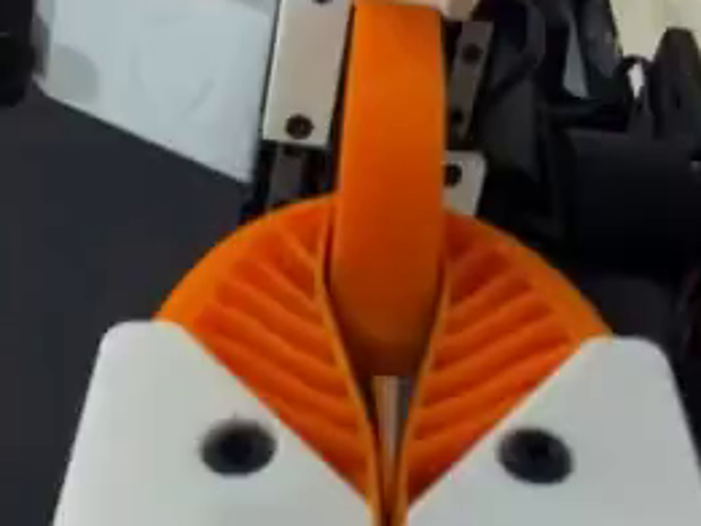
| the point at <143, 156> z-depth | 2.78 meters |
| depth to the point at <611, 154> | 0.41 meters |
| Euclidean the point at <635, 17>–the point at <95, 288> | 2.11 meters |
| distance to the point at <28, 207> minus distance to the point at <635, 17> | 2.03 meters |
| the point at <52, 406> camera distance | 2.27 meters |
